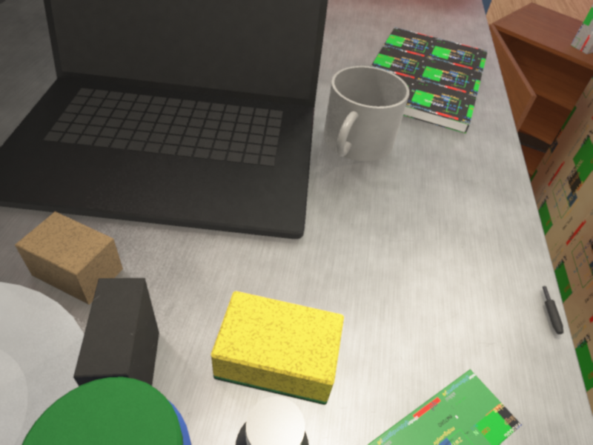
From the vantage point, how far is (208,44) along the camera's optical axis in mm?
582

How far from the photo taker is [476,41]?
2.706 ft

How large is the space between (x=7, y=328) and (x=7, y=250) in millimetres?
95

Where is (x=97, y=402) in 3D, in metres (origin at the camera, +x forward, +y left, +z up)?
(0.237, 0.102, -0.092)

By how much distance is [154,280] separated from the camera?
1.391 ft

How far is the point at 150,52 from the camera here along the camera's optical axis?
0.591 meters

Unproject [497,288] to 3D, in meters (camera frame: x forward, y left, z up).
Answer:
(0.452, -0.197, -0.065)

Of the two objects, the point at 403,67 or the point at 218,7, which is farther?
the point at 403,67

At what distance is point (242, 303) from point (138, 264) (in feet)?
0.416

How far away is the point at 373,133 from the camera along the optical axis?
21.20 inches

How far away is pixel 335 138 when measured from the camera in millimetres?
563

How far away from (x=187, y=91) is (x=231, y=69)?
68mm

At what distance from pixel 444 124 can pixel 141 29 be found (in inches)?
16.28

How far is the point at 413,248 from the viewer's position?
478 millimetres

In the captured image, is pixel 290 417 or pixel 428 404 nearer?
pixel 290 417

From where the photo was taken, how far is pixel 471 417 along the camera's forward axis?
32.6cm

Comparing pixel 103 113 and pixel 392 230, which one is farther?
pixel 103 113
